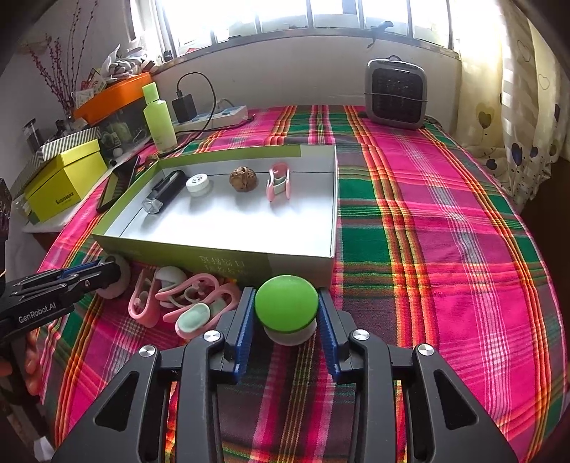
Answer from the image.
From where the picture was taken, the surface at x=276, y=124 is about 15.0in away.
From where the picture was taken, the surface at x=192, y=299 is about 5.3in away.
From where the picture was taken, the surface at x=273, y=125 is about 15.0in away.
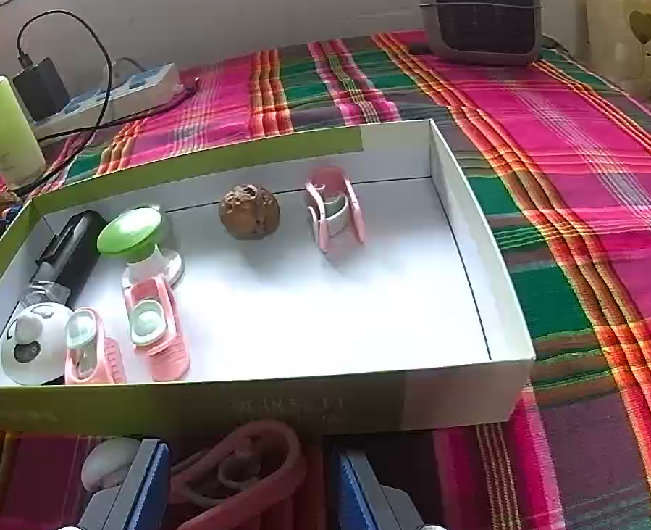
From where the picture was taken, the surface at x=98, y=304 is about 7.9in away.
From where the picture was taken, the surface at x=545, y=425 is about 5.2in away.
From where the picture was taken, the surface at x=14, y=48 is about 19.4in away.
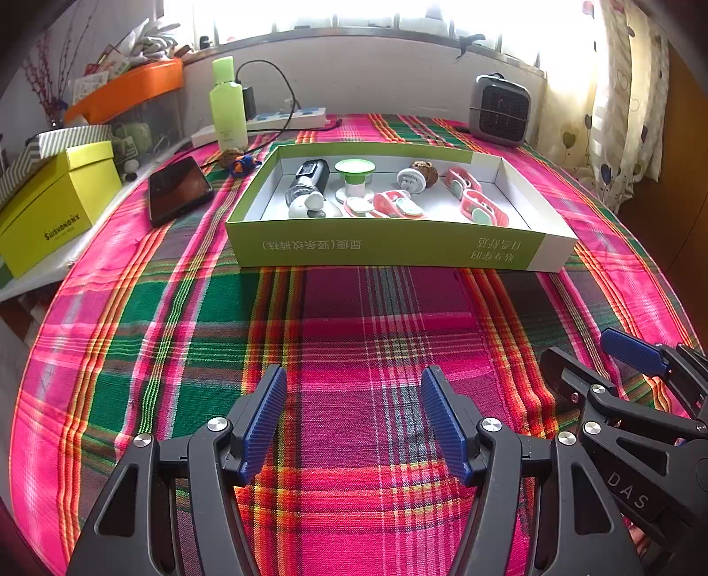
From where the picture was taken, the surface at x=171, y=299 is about 6.1in away.
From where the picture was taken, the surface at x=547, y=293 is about 6.3in away.
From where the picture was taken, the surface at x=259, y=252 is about 6.3in away.
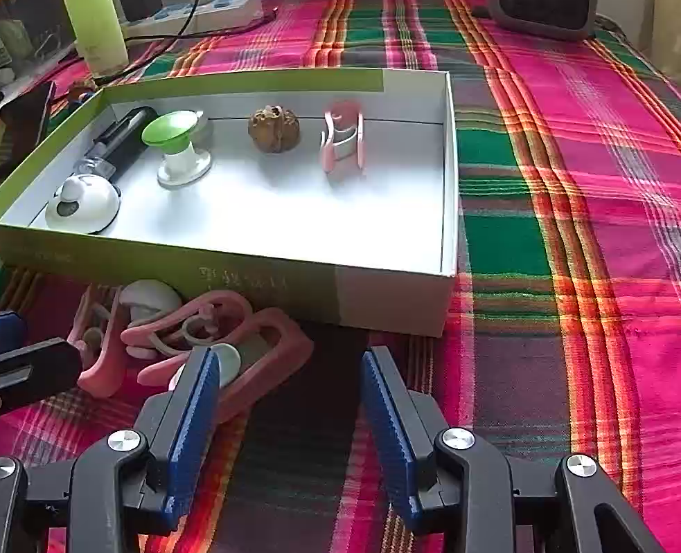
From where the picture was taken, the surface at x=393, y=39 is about 13.6in away.
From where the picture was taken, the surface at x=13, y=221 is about 7.8in away.
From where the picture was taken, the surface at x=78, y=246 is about 6.2in away.
